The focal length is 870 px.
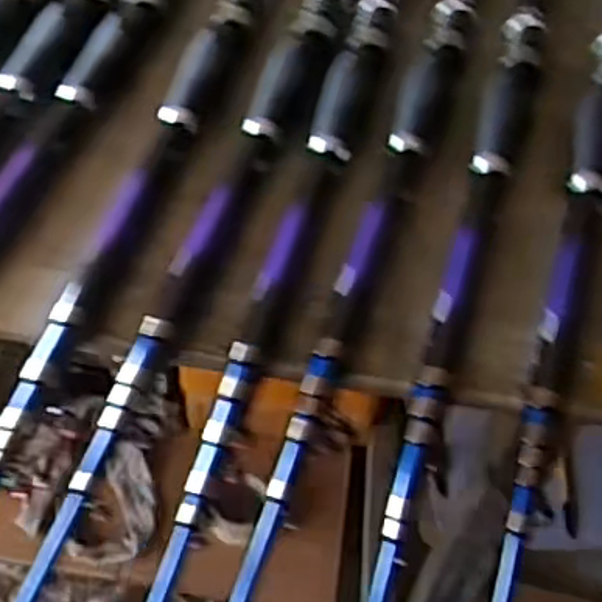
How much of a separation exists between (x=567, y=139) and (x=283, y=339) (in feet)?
0.77

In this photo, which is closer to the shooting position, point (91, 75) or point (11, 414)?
point (11, 414)

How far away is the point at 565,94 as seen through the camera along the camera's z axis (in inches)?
22.98

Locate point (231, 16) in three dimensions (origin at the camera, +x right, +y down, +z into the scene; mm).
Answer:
(-48, -188, 598)

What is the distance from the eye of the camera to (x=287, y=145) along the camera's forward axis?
51.6 centimetres

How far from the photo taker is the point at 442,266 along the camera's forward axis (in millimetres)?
466

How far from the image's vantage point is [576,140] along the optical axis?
54.6 cm

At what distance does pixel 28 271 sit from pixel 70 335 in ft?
0.20

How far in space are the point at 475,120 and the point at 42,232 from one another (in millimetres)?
270

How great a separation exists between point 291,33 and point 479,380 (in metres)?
0.28

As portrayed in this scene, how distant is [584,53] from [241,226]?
28.2cm

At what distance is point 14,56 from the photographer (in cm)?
54.9

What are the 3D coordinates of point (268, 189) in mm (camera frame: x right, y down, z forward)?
(-19, -62, 498)

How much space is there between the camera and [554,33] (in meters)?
0.64

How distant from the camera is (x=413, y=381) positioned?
16.16 inches

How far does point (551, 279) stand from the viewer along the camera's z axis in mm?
466

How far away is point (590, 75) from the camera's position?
59.3cm

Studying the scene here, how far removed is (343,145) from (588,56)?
198 millimetres

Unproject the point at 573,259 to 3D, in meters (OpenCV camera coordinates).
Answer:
(0.142, -0.021, 0.472)

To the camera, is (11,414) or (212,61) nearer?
(11,414)
